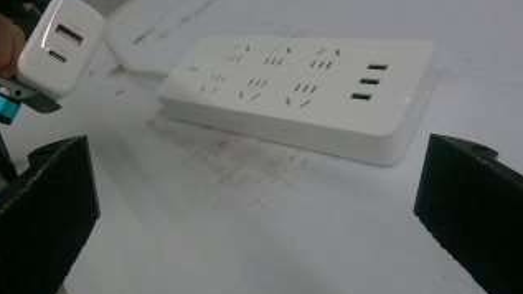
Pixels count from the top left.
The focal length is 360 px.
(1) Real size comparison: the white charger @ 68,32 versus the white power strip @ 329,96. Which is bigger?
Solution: the white power strip
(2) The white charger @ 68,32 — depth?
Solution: roughly 0.175 m
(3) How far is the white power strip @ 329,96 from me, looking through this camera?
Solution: roughly 0.238 m
